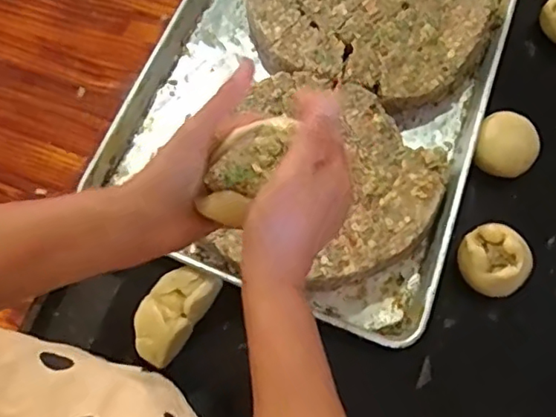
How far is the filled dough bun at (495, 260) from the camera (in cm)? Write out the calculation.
Endpoints: (456, 260), (533, 260)
Physical size ≈ 8.4 cm
Size in the image = 533 − 456 = 77 px
Focal length ≈ 580 px
Distance from the camera = focal length × physical size / size in the image = 580 × 8.4 / 77 = 63.3 cm
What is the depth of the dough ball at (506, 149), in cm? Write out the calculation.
Endpoints: (506, 110), (506, 178)
Physical size ≈ 8.1 cm
Size in the image = 178 − 110 = 68 px
Distance from the camera = focal length × physical size / size in the image = 580 × 8.1 / 68 = 69.1 cm
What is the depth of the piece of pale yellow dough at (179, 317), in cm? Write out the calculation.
Endpoints: (198, 270), (139, 357)
Physical size ≈ 11.2 cm
Size in the image = √((198 − 139)² + (357 − 270)²) = 105 px
Distance from the camera = focal length × physical size / size in the image = 580 × 11.2 / 105 = 61.9 cm
